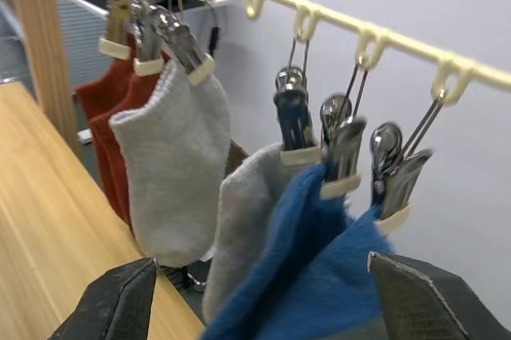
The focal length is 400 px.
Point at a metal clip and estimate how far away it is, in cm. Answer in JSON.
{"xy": [113, 46], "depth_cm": 29.1}
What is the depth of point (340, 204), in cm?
22.2
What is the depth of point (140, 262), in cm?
9.6
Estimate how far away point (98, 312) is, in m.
0.073
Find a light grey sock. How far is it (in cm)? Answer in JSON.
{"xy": [173, 140], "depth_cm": 30.7}
